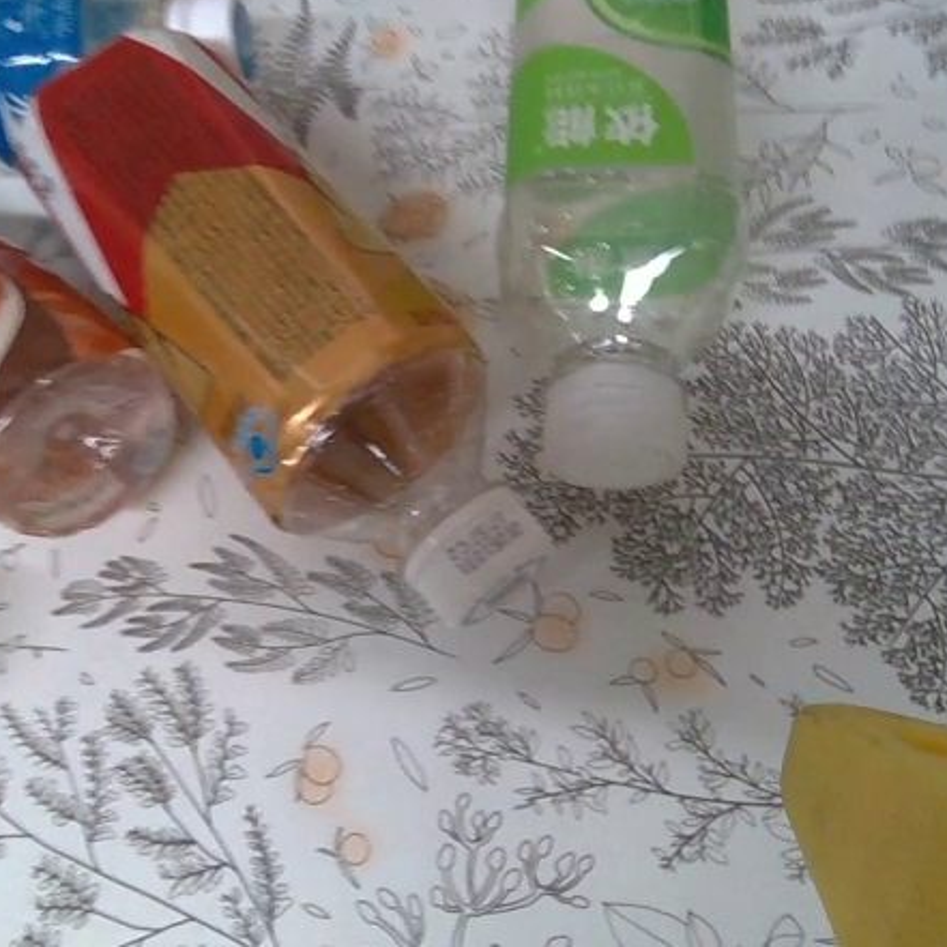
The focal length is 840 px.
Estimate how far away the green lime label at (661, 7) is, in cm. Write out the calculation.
True size ≈ 3.6 cm
Edge pixels: (591, 7), (726, 7)
Size in the image = 726 - 591 = 135 px
Distance = focal length · true size / size in the image = 840 · 3.6 / 135 = 22.4 cm
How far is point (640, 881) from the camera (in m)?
0.18
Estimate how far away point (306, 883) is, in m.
0.20
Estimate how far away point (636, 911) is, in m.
0.18
